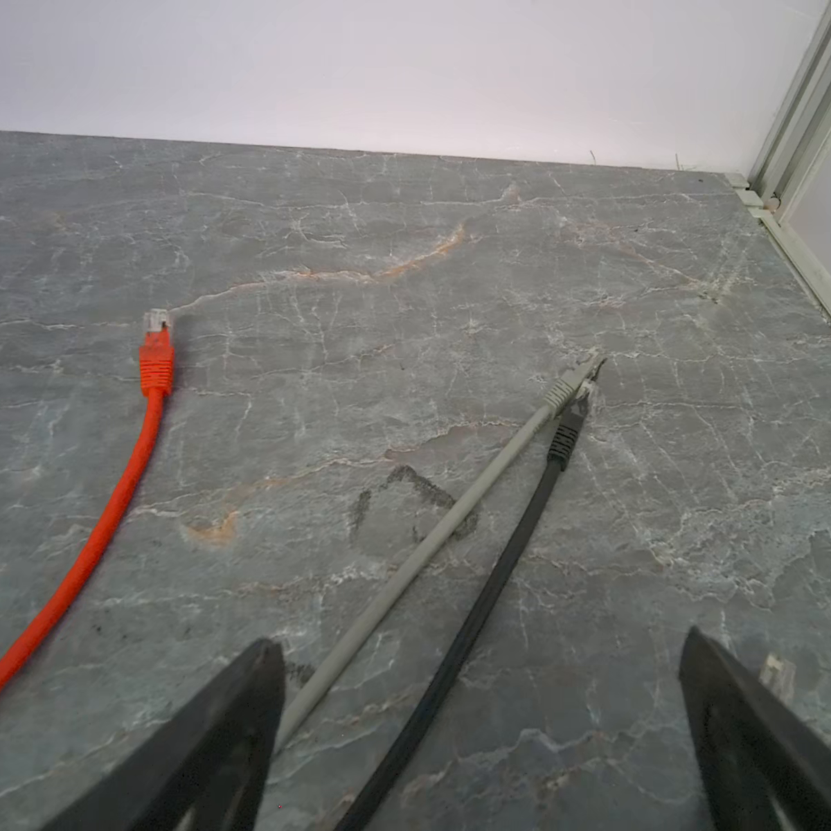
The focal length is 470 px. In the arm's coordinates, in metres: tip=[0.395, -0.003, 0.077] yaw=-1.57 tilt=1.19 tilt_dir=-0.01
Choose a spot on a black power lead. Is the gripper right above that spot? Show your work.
Black power lead: pixel (390, 769)
Going straight down, the gripper lands at: (471, 725)
Gap right in the picture ≈ -0.023 m
Gap up in the picture ≈ -0.010 m
Picture right, in the arm's axes = (cos(yaw), sin(yaw)) = (cos(-1.57), sin(-1.57)) = (0.001, -1.000)
Picture up, in the arm's axes = (-sin(yaw), cos(yaw)) = (1.000, 0.001)
Move = gap right × picture right + gap up × picture up = -0.023 × (0.001, -1.000) + (-0.010) × (1.000, 0.001) = (-0.010, 0.023) m
Goal = tip + move = (0.395, -0.003) + (-0.010, 0.023) = (0.385, 0.020) m
Distance to move = √((-0.010)² + 0.023²) = 0.025 m
Lined up (within 0.02 m)? 0.025 ≥ 0.02, so no
